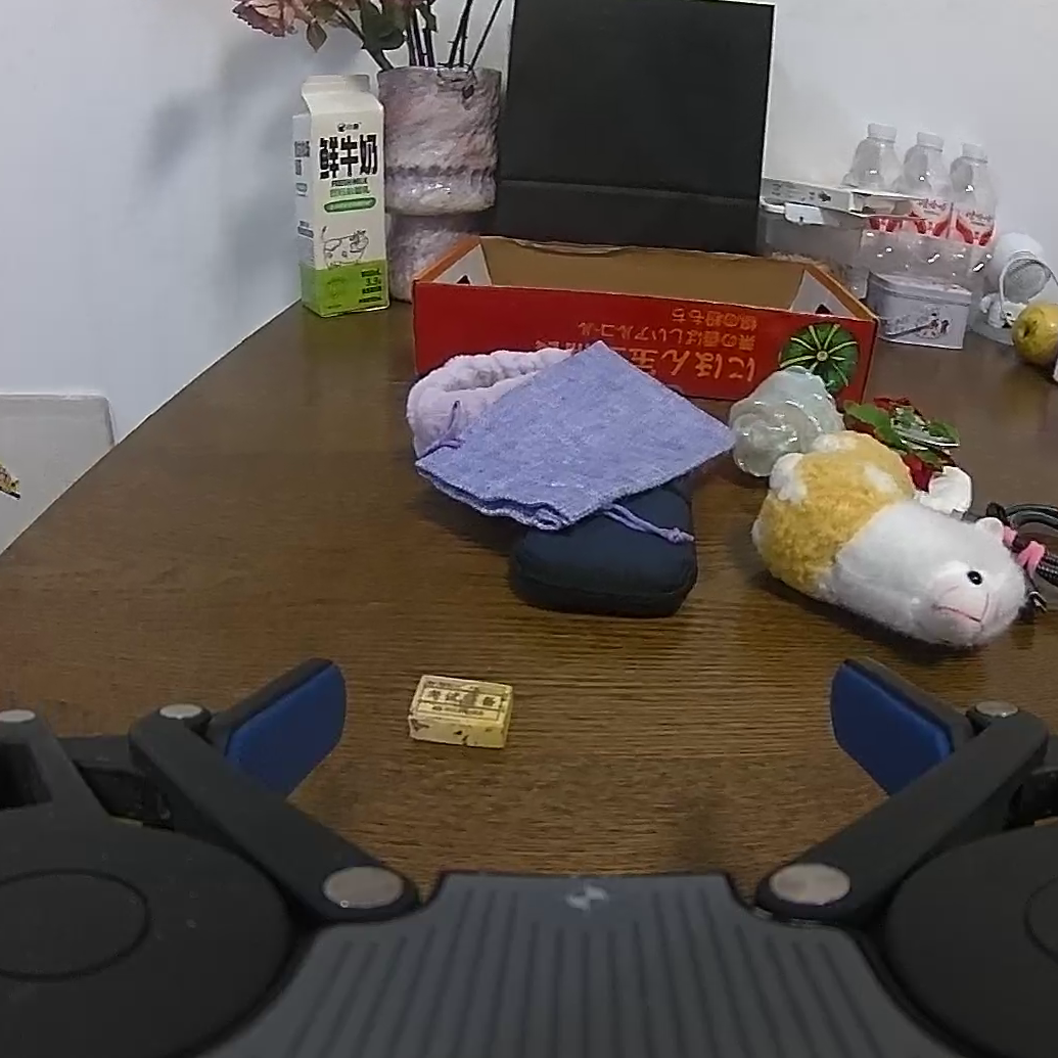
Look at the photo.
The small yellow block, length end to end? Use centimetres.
3.3 centimetres
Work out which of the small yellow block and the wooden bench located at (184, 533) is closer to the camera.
The small yellow block
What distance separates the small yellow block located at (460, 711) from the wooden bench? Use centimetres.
19.3 centimetres
